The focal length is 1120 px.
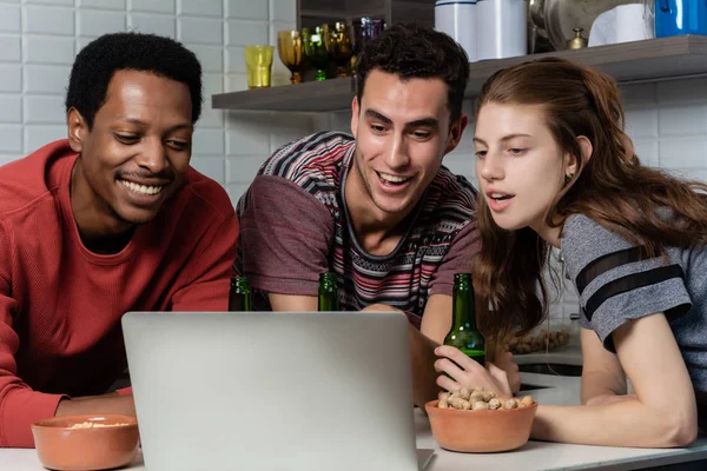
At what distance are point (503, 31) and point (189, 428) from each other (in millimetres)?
1649

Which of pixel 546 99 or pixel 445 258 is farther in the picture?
pixel 445 258

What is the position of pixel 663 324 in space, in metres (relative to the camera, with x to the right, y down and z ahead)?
(0.40, 0.11, 1.45)

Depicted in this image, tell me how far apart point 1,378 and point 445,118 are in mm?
930

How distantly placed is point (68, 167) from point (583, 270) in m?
0.94

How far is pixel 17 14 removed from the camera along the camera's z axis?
3.31 meters

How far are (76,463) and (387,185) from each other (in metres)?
0.90

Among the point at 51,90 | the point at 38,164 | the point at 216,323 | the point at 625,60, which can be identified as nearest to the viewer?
the point at 216,323

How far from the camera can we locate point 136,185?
184 centimetres

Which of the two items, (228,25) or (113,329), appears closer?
(113,329)

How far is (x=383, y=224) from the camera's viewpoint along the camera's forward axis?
219 cm

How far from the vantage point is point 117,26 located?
3.48 metres

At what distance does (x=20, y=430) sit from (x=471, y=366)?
612mm

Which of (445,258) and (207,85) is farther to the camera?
(207,85)

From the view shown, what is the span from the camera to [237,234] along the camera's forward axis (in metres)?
2.09

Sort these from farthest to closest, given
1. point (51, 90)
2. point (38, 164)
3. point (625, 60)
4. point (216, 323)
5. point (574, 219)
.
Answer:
point (51, 90) > point (625, 60) > point (38, 164) > point (574, 219) > point (216, 323)

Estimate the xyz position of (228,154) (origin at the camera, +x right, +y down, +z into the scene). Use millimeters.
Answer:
(-413, -266, 3701)

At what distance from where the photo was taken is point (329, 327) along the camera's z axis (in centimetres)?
116

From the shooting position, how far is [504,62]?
2607 mm

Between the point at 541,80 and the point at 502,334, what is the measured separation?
1.57ft

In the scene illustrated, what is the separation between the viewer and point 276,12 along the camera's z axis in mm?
3766

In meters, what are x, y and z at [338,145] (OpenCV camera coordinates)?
(-0.03, -0.19, 2.33)

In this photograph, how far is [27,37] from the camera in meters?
3.34
